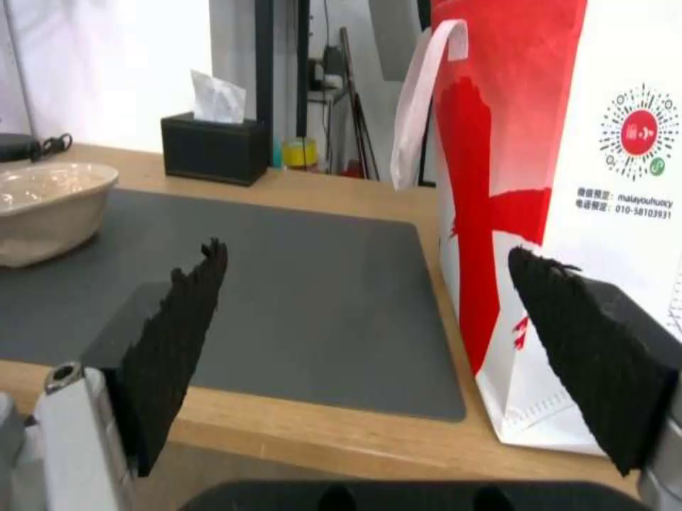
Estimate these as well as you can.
Relative to the camera, the black tissue box near [205, 150] sits at a depth of 744 millimetres.
The estimated depth of the spot at [245, 413] from the camera is 303 millimetres.
The beige shallow bowl near [42, 203] and the black tissue box near [205, 150] are 374 millimetres apart.
The red-and-white takeout bag near [568, 142] lies at roughly 232 millimetres from the camera.
Of the spot at [180, 106] and the beige shallow bowl near [42, 203], the camera is closer to the beige shallow bowl near [42, 203].
The camera sees the spot at [165, 24] at a depth of 837 millimetres.
Along the optical axis, the spot at [361, 159] is offset behind the spot at [434, 375] by 2523 millimetres.
The 3D distance between the red-and-white takeout bag near [568, 142] and the spot at [434, 375] comes to 202 millimetres.
